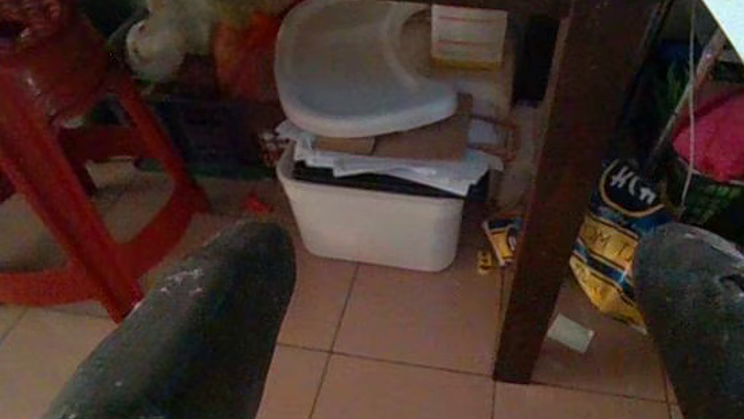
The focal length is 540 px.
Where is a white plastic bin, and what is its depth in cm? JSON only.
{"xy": [400, 230], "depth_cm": 89.9}
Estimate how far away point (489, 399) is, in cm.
84.0
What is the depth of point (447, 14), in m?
0.899
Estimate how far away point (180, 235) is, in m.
0.901
